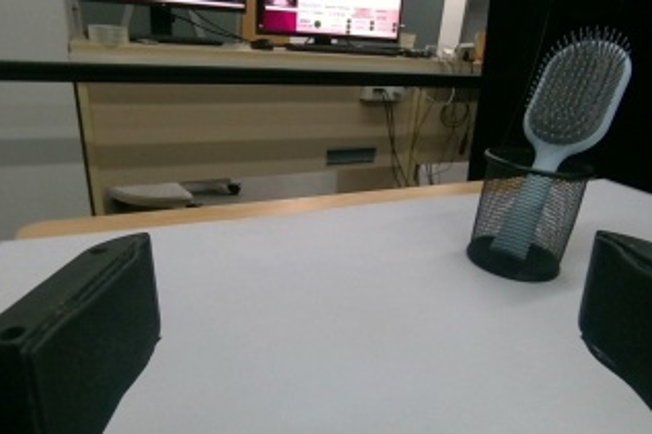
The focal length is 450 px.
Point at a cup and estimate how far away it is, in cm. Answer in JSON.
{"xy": [531, 268], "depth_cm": 37.9}
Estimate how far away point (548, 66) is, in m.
0.411
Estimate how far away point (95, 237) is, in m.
0.408
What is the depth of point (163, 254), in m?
0.387
